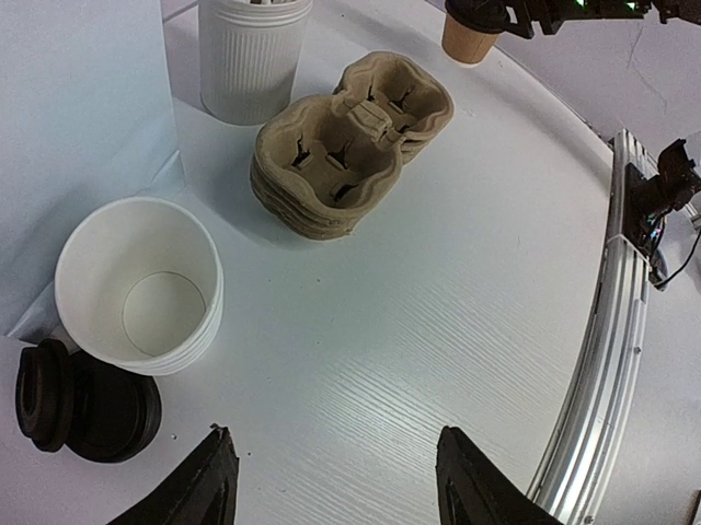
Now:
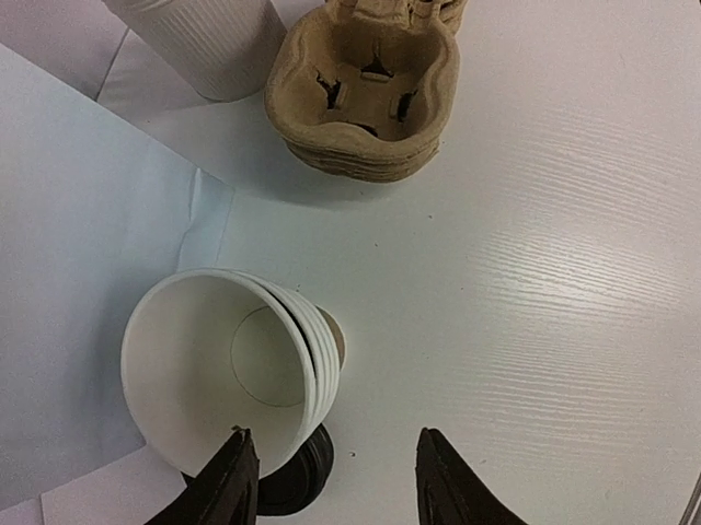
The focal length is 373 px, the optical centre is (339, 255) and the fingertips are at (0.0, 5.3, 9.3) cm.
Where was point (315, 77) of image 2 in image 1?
[298, 139]
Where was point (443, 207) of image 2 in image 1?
[331, 278]
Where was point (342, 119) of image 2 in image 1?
[300, 175]
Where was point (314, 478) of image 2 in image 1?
[138, 436]
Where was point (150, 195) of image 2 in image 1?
[144, 144]
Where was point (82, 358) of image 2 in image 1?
[25, 220]
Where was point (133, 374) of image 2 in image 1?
[70, 255]
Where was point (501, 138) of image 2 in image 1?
[397, 250]
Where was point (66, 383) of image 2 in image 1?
[3, 229]
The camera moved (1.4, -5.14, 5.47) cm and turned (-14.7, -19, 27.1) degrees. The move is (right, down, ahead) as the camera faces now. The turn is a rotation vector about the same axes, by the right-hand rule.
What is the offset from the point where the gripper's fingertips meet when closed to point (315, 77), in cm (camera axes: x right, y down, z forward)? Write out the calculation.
Match in image 1: (298, 139)
Lens distortion: too large to triangulate
Depth ≈ 21.2 cm
Right of the camera ≈ -1.5 cm
Down from the camera ≈ -11.1 cm
Offset = (right, down, depth) - fingertips = (-1.5, -11.1, 21.2) - (0.0, 5.3, 9.3) = (-1.5, -16.4, 11.9) cm
Between the fingers? no
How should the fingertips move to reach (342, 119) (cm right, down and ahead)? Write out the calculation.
Match in image 1: (300, 175)
Lens distortion: too large to triangulate
Depth ≈ 23.0 cm
Right of the camera ≈ 0.2 cm
Down from the camera ≈ -8.8 cm
Offset = (right, down, depth) - fingertips = (0.2, -8.8, 23.0) - (0.0, 5.3, 9.3) = (0.2, -14.1, 13.7) cm
Between the fingers? no
